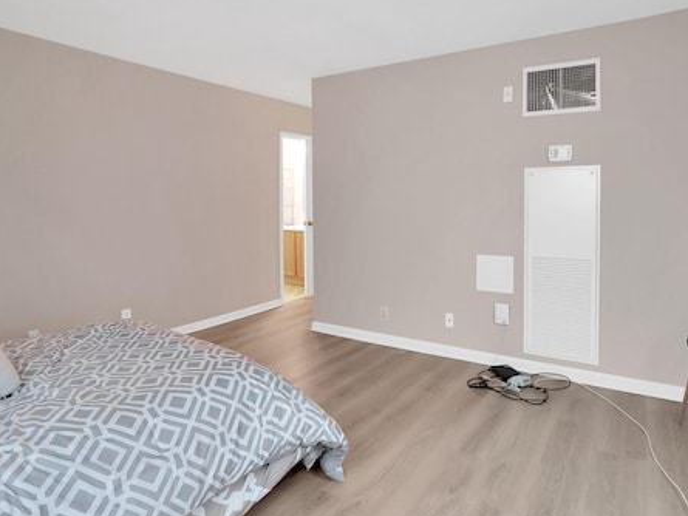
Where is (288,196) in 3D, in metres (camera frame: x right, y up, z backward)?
(-0.87, 0.97, -7.94)

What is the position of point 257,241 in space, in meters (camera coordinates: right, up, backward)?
(-0.92, 0.17, -5.34)

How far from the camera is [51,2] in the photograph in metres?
2.94

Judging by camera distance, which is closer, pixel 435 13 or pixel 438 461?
pixel 438 461

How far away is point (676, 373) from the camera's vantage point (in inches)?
114

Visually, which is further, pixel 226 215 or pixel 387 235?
pixel 226 215

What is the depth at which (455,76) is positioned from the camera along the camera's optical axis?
3667mm

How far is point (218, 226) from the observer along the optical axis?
4894 mm

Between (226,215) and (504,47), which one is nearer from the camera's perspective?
(504,47)

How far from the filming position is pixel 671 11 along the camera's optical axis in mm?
2813

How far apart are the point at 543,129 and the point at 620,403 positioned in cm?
183

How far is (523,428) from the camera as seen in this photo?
260cm

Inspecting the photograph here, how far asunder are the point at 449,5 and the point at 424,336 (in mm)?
2368

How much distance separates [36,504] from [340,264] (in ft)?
10.7

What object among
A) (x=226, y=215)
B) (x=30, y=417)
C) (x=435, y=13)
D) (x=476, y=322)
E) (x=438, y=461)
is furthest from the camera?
(x=226, y=215)

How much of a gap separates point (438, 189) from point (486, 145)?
1.59ft

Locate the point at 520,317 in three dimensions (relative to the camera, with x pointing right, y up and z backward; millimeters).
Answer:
(1271, -429, -3473)

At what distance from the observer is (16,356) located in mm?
2210

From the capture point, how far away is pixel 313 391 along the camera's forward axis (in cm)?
320

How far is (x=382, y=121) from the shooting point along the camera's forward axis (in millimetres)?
4064

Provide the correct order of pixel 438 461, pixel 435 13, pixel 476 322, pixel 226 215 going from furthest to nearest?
pixel 226 215
pixel 476 322
pixel 435 13
pixel 438 461

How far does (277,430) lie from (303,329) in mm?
2843

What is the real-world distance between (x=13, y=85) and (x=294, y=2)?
2033 mm
